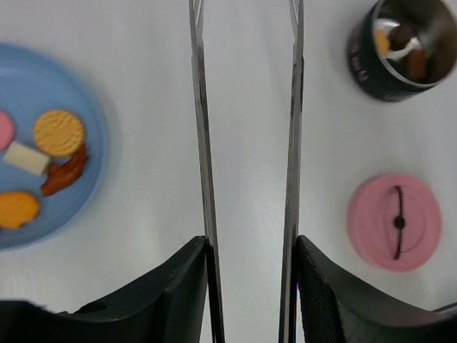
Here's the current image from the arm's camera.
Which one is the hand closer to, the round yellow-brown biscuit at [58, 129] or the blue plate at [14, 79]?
The round yellow-brown biscuit
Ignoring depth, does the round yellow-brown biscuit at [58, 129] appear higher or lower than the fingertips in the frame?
Higher
